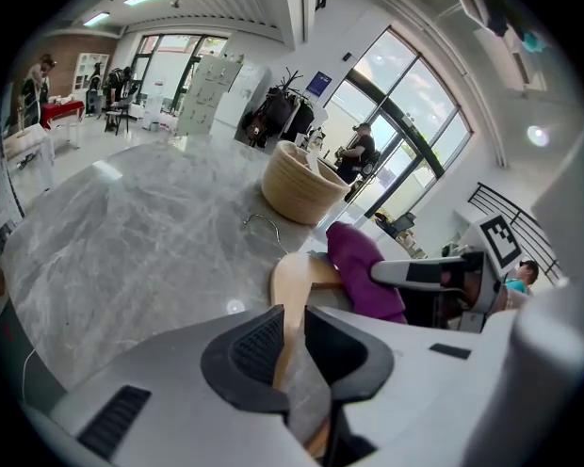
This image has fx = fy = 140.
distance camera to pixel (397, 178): 3.0 m
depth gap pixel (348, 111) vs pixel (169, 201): 2.2 m
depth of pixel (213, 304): 0.1 m
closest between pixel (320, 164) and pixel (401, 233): pixel (320, 164)
